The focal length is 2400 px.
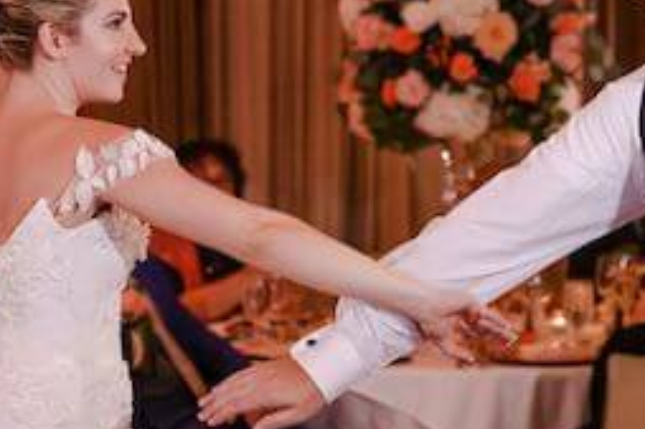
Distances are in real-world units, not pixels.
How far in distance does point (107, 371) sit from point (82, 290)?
0.14m

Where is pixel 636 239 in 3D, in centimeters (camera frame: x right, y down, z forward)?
(110, 9, 840)

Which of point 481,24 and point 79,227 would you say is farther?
point 481,24

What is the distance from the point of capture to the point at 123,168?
3477 millimetres

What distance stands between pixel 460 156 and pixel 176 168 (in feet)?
12.0

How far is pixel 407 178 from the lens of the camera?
9367 mm

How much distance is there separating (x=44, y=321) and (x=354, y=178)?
5713mm

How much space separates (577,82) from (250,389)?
3294 millimetres

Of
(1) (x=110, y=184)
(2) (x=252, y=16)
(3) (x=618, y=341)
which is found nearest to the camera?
(1) (x=110, y=184)

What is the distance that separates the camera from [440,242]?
3701 millimetres

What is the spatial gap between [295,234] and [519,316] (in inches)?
124

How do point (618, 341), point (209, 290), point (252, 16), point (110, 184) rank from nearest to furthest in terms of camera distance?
1. point (110, 184)
2. point (618, 341)
3. point (209, 290)
4. point (252, 16)

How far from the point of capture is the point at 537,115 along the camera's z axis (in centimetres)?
647

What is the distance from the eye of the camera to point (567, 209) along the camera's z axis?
3.68 metres

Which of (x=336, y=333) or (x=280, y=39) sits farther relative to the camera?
(x=280, y=39)

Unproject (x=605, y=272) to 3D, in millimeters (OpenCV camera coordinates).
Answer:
(773, 160, 6545)

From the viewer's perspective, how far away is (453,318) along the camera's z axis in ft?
11.7

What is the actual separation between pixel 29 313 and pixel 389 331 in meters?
0.55

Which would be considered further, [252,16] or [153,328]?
[252,16]

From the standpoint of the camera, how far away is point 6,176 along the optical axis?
3556 mm

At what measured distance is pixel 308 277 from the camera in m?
3.38

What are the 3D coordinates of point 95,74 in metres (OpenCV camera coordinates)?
(-0.35, -0.21, 3.64)

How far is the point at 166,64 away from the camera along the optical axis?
8.28 metres
